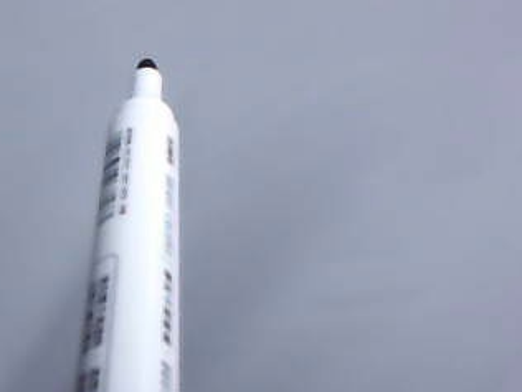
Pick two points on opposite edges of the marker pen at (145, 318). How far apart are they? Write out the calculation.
True span ≈ 1.3 cm
Edge pixels: (86, 310), (179, 323)
Span in pixels = √((179 − 86)² + (323 − 310)²) = 94 px
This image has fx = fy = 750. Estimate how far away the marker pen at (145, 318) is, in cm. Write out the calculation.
Depth = focal length × true span / span in pixels = 750 × 1.3 / 94 = 10.4 cm
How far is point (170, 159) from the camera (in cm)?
12.7
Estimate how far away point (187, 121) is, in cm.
26.0
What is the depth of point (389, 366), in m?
0.273
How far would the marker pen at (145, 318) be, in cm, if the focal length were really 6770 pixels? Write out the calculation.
Depth = focal length × true span / span in pixels = 6770 × 1.3 / 94 = 93.6 cm
